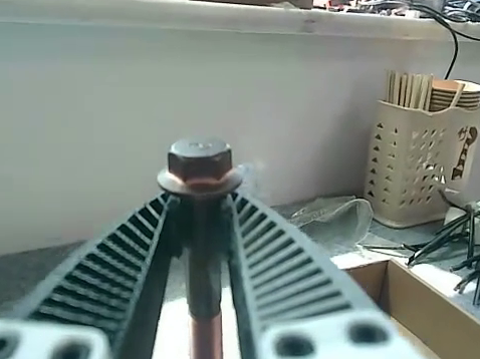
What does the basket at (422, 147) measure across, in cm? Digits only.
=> 14.6
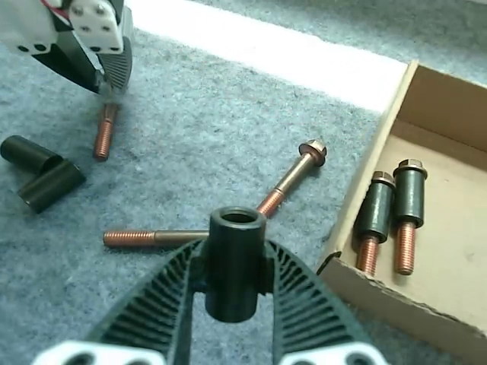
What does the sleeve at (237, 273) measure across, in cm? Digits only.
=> 2.2
